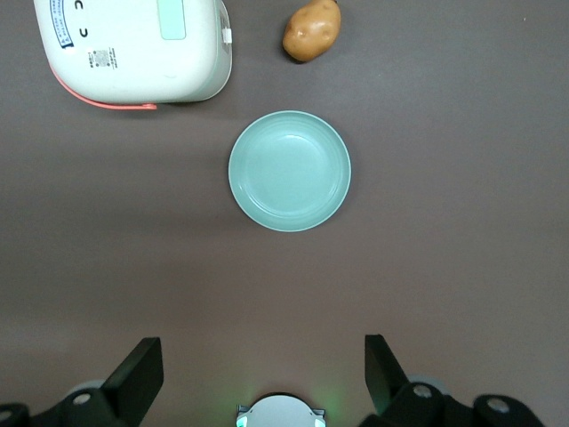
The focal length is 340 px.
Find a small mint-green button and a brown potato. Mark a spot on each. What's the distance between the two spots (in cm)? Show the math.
Small mint-green button: pixel (172, 20), depth ≈ 35.1 cm
Brown potato: pixel (313, 28), depth ≈ 46.8 cm
Difference in the image plane ≈ 16.3 cm
Depth difference = 46.8 − 35.1 = 11.7 cm
Total distance = √(difference in the image plane² + depth difference²) = √(16.3² + 11.7²) = 20.1 cm
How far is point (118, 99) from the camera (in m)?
0.39
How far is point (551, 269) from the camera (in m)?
0.63
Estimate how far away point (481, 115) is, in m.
0.55
